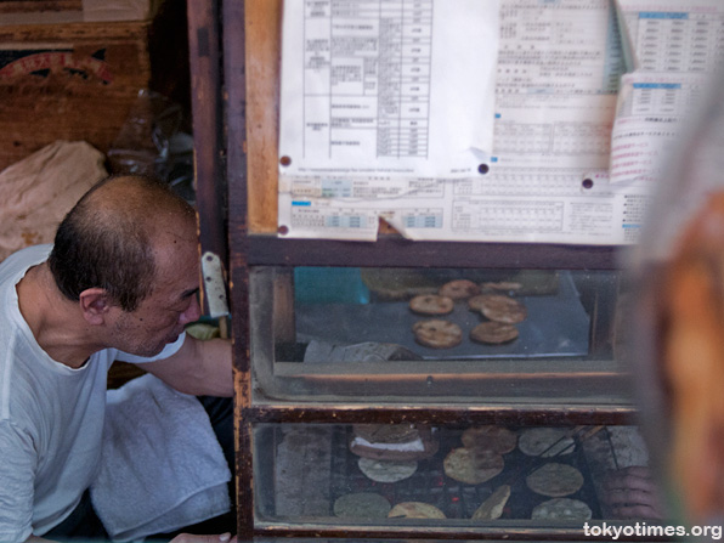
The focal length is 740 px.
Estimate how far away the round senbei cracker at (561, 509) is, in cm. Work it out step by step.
Endpoints: (532, 510), (592, 511)
Real span ≈ 9.9 cm
Apparent span = √((592 - 532)² + (511 - 510)²) = 60 px
Depth = focal length × real span / apparent span = 740 × 9.9 / 60 = 122.1 cm
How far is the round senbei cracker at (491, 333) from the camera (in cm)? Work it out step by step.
Endpoints: (470, 331), (518, 336)
Real span ≈ 8.2 cm
Apparent span = √((518 - 470)² + (336 - 331)²) = 48 px
Depth = focal length × real span / apparent span = 740 × 8.2 / 48 = 126.4 cm
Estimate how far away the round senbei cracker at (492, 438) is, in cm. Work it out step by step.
Endpoints: (462, 433), (517, 443)
Real span ≈ 9.0 cm
Apparent span = √((517 - 462)² + (443 - 433)²) = 56 px
Depth = focal length × real span / apparent span = 740 × 9.0 / 56 = 118.9 cm
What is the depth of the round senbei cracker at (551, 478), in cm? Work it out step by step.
Endpoints: (525, 480), (583, 480)
Real span ≈ 9.7 cm
Apparent span = 583 - 525 = 58 px
Depth = focal length × real span / apparent span = 740 × 9.7 / 58 = 123.8 cm
